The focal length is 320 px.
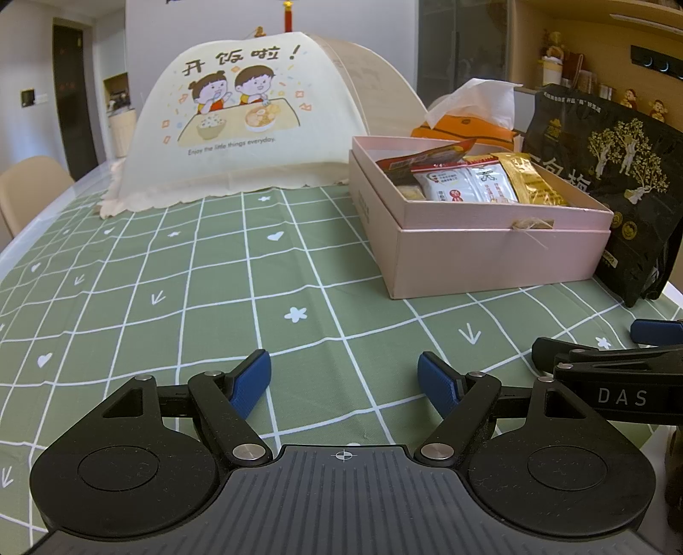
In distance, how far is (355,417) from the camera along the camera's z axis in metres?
0.140

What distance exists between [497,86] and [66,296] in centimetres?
53.3

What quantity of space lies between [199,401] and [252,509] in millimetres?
44

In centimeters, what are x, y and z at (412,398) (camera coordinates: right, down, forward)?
(3.5, 5.7, 14.8)

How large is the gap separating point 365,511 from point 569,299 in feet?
0.786

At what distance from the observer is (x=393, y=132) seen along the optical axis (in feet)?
2.181

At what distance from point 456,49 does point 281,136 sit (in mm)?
1585

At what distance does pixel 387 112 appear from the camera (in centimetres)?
64.1

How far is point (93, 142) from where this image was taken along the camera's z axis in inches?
102.42

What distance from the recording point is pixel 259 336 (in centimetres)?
18.2

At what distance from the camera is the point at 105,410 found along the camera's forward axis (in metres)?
0.065

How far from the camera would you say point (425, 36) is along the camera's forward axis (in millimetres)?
1473

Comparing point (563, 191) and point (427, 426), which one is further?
point (563, 191)

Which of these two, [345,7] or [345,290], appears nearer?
[345,290]

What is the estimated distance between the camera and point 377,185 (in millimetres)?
227

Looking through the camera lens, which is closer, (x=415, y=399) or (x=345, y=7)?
(x=415, y=399)

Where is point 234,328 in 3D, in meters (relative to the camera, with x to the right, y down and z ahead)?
(-0.065, 0.028, 0.187)
